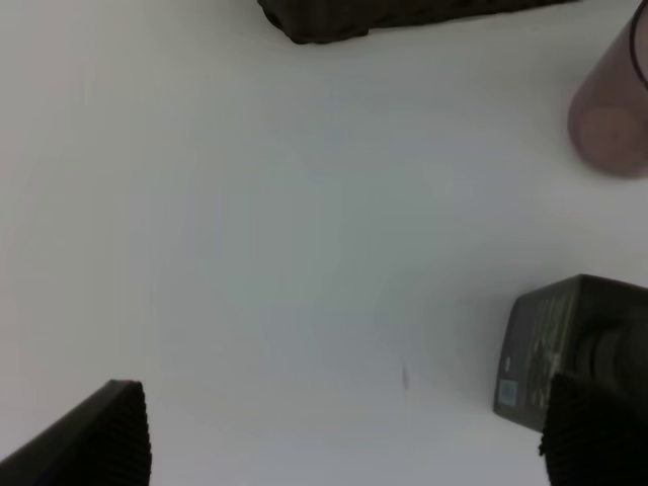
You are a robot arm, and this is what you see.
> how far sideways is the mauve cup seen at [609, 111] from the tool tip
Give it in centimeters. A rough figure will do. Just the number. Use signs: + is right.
13
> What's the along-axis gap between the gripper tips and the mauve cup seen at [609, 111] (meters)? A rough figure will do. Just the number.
0.18
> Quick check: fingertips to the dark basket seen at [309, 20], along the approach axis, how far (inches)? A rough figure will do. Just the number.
10
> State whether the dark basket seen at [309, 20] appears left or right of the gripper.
left
